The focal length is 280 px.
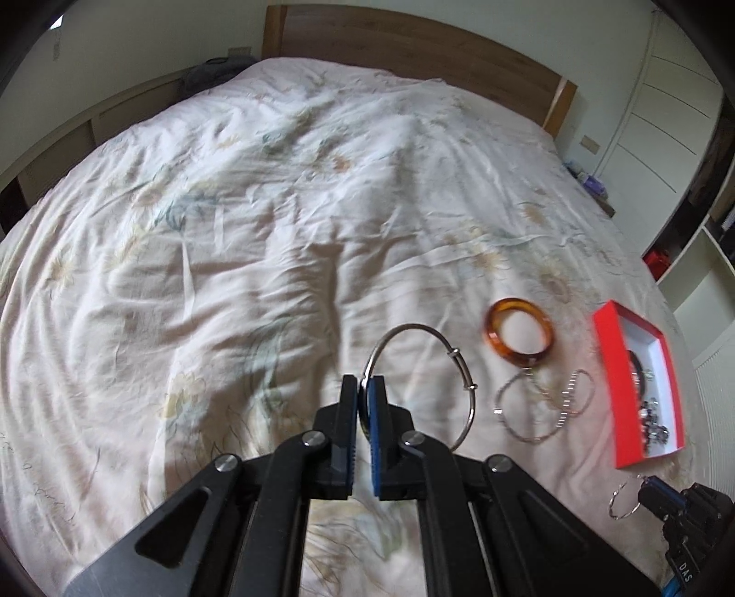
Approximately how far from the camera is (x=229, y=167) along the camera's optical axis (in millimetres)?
304

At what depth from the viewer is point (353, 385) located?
0.113 meters

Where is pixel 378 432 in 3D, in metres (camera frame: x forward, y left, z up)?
(0.085, -0.005, -0.040)

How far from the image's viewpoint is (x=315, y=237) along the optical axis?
250 millimetres

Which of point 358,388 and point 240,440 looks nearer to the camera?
point 358,388

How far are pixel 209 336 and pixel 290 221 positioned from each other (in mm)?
146

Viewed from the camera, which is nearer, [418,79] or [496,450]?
[496,450]

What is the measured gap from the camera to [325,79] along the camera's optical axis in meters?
0.870

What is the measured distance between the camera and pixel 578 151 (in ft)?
4.233

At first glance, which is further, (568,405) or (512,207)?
(512,207)

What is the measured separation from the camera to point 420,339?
229 millimetres

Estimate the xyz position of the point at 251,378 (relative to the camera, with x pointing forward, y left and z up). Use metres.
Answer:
(0.171, 0.074, -0.045)

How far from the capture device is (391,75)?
0.960 metres

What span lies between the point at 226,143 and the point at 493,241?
460 millimetres

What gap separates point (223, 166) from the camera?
30.3cm

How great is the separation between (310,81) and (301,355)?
1.146m

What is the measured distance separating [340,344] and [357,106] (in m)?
0.748
